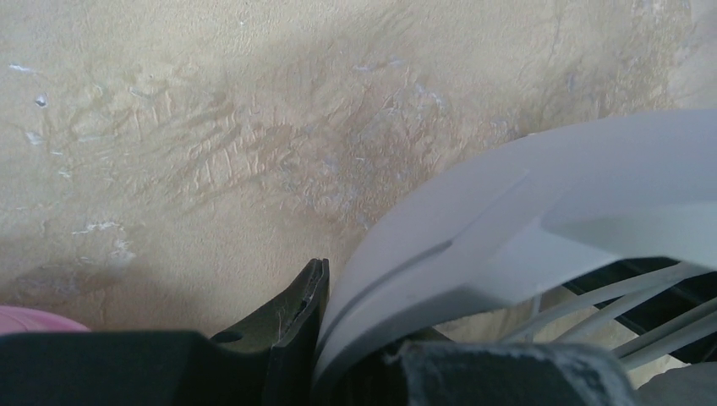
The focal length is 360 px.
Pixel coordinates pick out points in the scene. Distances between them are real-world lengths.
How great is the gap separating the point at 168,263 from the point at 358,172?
92 millimetres

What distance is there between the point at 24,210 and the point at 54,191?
0.47 inches

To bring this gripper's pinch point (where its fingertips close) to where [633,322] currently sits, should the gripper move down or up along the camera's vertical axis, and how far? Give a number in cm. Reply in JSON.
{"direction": "down", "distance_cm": 2.7}

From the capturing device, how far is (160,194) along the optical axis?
15.0cm

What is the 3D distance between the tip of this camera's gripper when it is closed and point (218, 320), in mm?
64

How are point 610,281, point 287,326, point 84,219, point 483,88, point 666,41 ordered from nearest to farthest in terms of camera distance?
point 287,326, point 84,219, point 610,281, point 483,88, point 666,41

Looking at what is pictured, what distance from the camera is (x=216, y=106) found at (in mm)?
154

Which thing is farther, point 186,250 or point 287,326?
point 186,250

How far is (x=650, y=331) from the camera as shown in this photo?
6.03 inches

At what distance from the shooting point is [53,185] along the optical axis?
0.139 metres

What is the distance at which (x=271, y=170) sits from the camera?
16.3cm

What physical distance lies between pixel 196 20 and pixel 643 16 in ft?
0.839

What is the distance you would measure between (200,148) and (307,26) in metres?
0.072

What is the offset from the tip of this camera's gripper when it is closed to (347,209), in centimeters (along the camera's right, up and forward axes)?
(0.0, 2.4, 2.6)

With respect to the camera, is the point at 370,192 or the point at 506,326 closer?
the point at 370,192

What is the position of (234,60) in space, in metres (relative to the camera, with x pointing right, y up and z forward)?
(-0.056, 0.063, 0.155)

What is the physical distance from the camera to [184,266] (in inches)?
6.10

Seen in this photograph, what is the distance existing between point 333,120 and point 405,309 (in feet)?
0.407

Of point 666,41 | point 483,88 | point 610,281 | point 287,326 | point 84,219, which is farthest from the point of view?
point 666,41

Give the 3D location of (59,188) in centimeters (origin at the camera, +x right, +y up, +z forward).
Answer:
(-11.8, 0.7, 13.9)

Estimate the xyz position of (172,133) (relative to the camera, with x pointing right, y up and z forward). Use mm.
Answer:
(-79, 30, 150)

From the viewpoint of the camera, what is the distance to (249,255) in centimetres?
16.3

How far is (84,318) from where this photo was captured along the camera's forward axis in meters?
0.145

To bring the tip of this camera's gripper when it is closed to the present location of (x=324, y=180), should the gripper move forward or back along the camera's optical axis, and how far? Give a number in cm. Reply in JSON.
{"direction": "forward", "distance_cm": 2.2}

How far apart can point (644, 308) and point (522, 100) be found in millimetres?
117

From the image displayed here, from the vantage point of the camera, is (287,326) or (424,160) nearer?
(287,326)

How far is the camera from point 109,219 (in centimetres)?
14.5
